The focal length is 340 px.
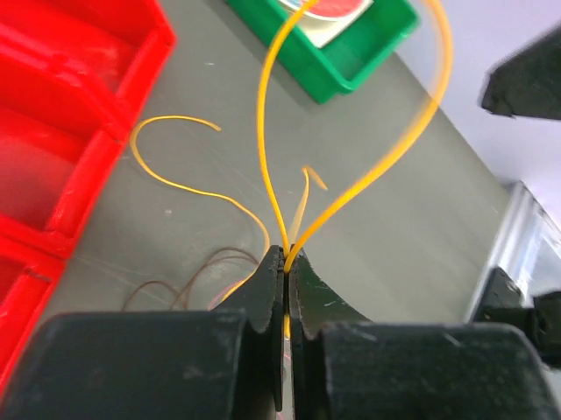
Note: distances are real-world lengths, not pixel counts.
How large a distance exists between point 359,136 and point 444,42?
24.7cm

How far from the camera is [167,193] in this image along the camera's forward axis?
0.33 meters

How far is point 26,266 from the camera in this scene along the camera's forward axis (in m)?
0.22

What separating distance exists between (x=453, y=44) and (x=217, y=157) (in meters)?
0.45

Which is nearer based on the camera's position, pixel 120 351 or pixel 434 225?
pixel 120 351

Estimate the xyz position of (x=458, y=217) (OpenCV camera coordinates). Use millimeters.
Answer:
(273, 11, 535)

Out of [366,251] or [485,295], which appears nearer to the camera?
[366,251]

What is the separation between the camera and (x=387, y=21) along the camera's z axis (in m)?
0.54

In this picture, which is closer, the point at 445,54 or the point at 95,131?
the point at 95,131

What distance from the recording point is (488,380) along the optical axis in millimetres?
30

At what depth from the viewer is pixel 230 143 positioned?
1.250 ft

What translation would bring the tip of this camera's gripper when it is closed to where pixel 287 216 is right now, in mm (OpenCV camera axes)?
(1, -12, 240)

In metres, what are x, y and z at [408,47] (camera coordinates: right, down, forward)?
(0.216, -0.287, 0.596)

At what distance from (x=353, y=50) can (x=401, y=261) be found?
323 mm

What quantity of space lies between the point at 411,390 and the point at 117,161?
0.34 metres

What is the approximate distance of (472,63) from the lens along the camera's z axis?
56.2 cm

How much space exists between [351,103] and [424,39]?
0.712 ft

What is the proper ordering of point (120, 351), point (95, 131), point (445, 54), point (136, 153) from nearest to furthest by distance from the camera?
point (120, 351) < point (95, 131) < point (136, 153) < point (445, 54)

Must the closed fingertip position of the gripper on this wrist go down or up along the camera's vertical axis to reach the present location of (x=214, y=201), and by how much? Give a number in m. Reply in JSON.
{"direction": "up", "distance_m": 0.028}

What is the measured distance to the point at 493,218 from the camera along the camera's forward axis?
0.58 metres

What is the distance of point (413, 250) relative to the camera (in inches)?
18.43

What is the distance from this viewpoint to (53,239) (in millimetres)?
238

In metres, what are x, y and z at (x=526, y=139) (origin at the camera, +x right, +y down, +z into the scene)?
(0.421, -0.124, 0.590)

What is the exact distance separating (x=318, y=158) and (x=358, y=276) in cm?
15.4

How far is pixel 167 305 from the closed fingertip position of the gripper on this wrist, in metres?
0.20

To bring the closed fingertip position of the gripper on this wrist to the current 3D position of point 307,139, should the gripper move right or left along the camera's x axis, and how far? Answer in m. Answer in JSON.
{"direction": "right", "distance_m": 0.027}

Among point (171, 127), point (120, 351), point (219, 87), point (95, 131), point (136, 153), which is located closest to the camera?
point (120, 351)
